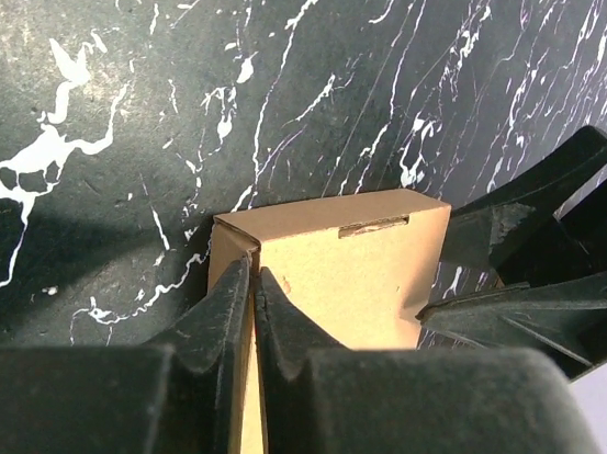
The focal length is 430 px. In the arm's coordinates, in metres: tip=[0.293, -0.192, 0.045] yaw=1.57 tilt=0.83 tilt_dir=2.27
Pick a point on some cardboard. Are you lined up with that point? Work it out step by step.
Cardboard: at (352, 259)
Where the gripper would land, going straight down: (210, 252)
Gap right in the picture ≈ 0.053 m
Gap up in the picture ≈ -0.010 m
Picture right, in the arm's axes = (cos(yaw), sin(yaw)) = (cos(1.57), sin(1.57)) = (0.001, 1.000)
Picture up, in the arm's axes = (-sin(yaw), cos(yaw)) = (-1.000, 0.001)
Move = gap right · picture right + gap up · picture up = 0.053 · (0.001, 1.000) + (-0.010) · (-1.000, 0.001) = (0.010, 0.053) m
Goal = tip + move = (0.293, -0.192) + (0.010, 0.053) = (0.303, -0.139) m
Length of the move = √(0.010² + 0.053²) = 0.054 m
Lined up (within 0.02 m)? 0.054 ≥ 0.02, so no
